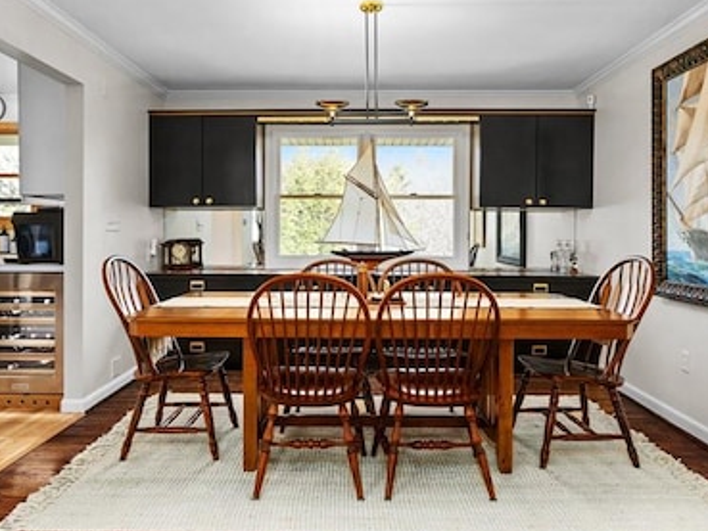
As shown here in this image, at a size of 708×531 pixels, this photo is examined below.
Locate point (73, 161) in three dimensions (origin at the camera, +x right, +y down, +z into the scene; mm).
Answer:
(-1759, -652, 4296)

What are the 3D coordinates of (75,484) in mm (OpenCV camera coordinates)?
(-1232, 964, 3096)

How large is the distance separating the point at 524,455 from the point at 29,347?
3071 millimetres

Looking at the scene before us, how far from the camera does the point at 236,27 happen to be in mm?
4084

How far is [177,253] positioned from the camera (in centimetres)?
577

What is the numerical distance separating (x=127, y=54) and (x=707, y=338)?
159 inches

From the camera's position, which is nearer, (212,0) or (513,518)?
(513,518)

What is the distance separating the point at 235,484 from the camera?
3.09 meters

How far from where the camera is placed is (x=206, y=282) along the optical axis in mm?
5522

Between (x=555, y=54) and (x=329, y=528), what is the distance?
3.54 metres

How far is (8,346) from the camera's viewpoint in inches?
174

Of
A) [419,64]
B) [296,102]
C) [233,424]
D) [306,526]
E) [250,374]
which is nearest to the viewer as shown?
[306,526]

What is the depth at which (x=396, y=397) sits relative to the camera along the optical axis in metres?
2.99

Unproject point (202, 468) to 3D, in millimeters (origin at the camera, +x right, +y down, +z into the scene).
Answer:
(-711, 947, 3287)

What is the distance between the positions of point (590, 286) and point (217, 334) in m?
3.37

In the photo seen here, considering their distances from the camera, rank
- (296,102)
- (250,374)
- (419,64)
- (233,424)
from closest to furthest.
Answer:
(250,374) → (233,424) → (419,64) → (296,102)

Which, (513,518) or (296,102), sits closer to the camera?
(513,518)

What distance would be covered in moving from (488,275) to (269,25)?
2.61 meters

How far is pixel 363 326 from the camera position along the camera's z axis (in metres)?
3.04

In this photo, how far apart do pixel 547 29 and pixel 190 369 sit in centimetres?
285

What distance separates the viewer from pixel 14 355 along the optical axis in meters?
4.41

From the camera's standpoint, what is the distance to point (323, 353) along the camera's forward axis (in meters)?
3.44

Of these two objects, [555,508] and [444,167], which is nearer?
[555,508]
